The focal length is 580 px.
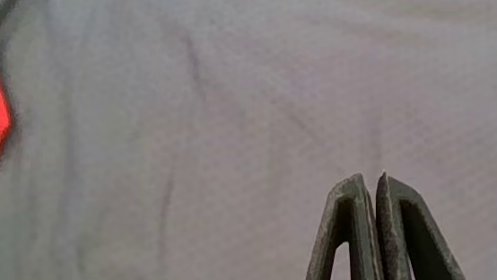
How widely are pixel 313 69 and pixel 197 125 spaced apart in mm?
73

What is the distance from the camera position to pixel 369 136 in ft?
1.017

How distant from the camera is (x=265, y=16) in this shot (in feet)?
1.186

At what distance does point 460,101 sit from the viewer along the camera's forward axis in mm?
314

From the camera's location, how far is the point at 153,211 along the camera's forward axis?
308 mm

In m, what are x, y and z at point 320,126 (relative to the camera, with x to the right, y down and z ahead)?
(0.040, -0.007, 0.316)

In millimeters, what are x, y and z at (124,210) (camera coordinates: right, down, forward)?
(-64, 37, 310)

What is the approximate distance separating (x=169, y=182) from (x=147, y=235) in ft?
0.099

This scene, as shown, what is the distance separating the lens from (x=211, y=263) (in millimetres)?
293

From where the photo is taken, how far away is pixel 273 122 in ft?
1.056

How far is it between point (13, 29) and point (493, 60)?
294mm

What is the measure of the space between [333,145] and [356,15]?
0.091 meters

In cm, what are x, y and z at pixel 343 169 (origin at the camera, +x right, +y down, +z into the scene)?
(5.0, 1.5, 30.1)

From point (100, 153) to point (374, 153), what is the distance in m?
0.148

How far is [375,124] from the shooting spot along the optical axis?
0.313m

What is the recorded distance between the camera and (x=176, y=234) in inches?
11.86

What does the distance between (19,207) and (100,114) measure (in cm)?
6.6

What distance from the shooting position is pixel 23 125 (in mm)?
340
